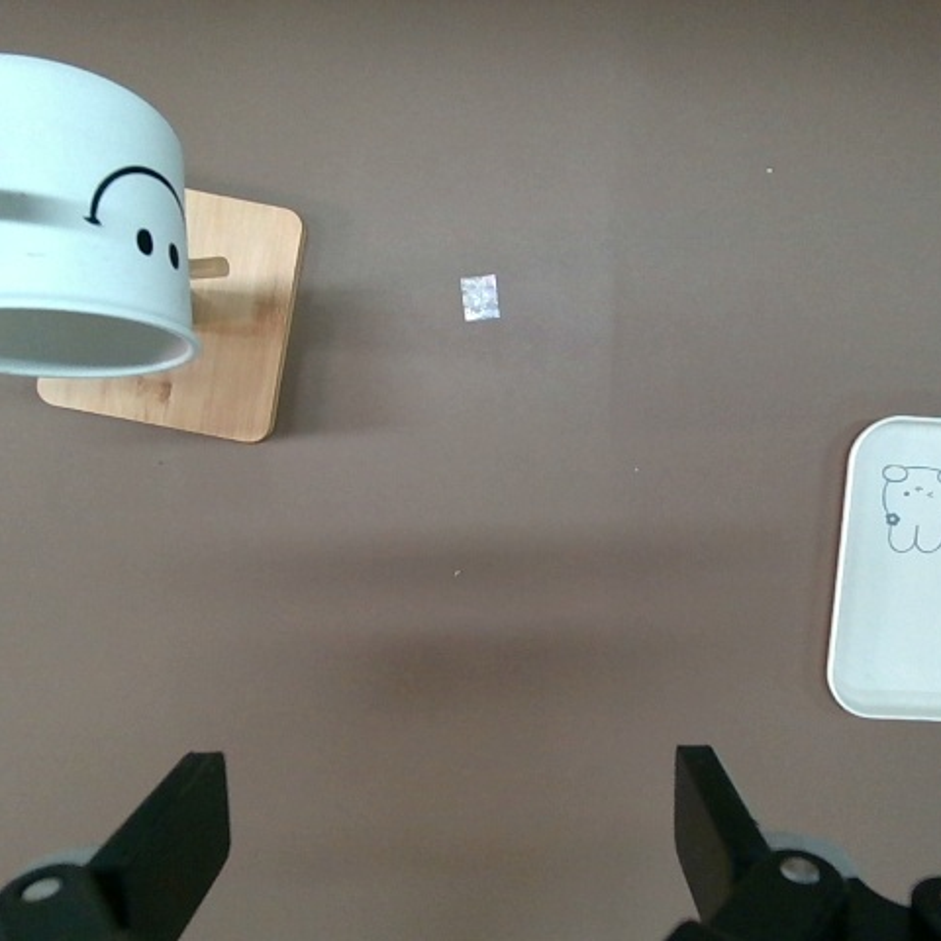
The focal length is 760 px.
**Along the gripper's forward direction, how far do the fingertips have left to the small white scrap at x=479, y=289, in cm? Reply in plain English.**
That'd be 37.2cm.

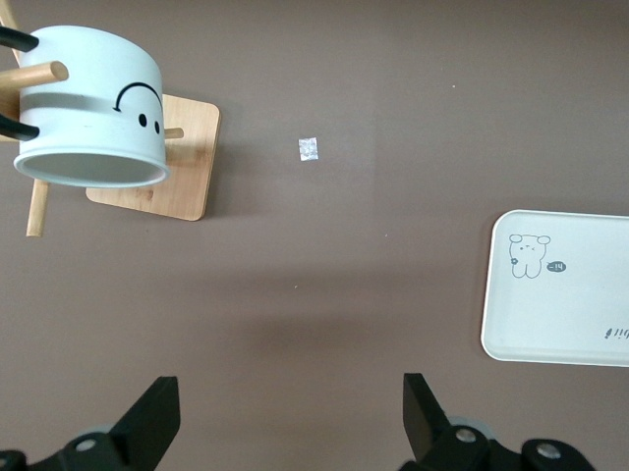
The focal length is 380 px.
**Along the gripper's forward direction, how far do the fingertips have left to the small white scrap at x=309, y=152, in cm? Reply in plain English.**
That'd be 37.2cm.

